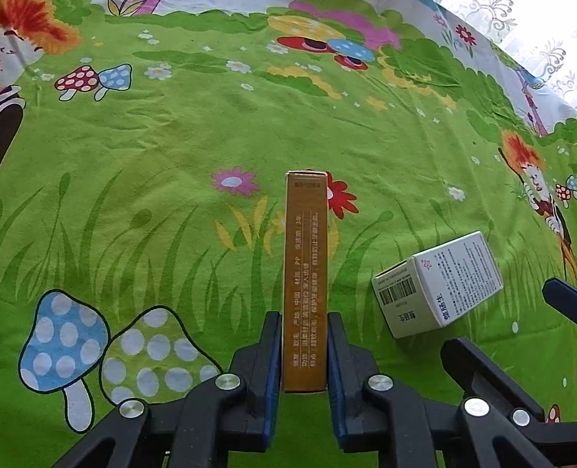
How far away does pixel [377, 69] sit from the point where this was shot? Tell me briefly. Approximately 295 mm.
Is it the case that pixel [92, 128] lies farther from the camera than the orange box located at [304, 278]? Return a boolean. True
How far back from the lens is pixel [291, 29]? Tell me briefly. 282 mm, roughly.
depth from camera for pixel [276, 12]
Tell me briefly. It's roughly 291 mm from the lens.
